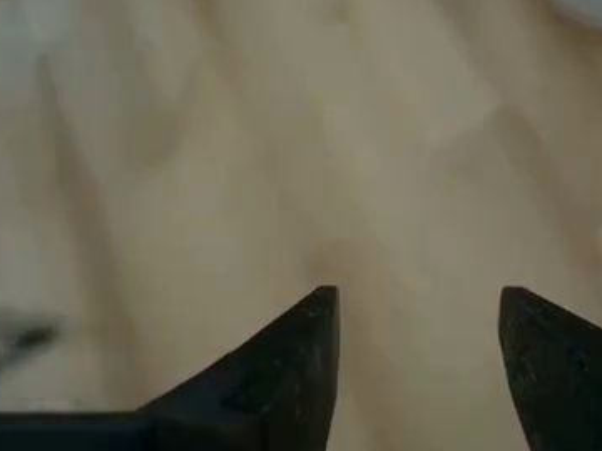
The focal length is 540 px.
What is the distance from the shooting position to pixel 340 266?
0.287 m

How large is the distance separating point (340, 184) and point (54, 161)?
220 millimetres

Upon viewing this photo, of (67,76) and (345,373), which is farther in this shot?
(67,76)

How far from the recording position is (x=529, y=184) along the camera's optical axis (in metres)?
0.253

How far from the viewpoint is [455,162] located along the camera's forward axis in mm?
273

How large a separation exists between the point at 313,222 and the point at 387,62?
0.102 metres

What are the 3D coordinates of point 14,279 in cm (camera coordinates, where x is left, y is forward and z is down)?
(18.8, 39.0, 3.6)

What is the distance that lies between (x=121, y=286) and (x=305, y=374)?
294mm

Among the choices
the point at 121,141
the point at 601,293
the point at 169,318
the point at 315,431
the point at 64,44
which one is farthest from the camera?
the point at 64,44

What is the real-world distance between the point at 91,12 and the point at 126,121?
109 millimetres

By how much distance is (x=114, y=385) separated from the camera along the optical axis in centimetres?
33.1

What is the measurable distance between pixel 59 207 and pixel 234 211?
139 mm

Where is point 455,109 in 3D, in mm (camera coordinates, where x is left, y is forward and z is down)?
(-83, 281, -62)

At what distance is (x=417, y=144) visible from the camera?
0.286 metres

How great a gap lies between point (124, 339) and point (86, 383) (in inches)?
1.37

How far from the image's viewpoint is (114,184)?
374 mm

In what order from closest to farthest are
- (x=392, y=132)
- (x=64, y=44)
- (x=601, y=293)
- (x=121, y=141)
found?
(x=601, y=293) < (x=392, y=132) < (x=121, y=141) < (x=64, y=44)

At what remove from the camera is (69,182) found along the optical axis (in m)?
0.392

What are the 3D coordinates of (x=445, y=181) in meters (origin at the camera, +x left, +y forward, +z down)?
(-0.075, 0.273, -0.023)

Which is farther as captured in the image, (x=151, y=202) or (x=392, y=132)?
(x=151, y=202)

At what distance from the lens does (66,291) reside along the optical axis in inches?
14.45

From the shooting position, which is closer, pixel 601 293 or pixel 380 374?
pixel 601 293

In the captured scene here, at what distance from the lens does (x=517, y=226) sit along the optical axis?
0.251 metres
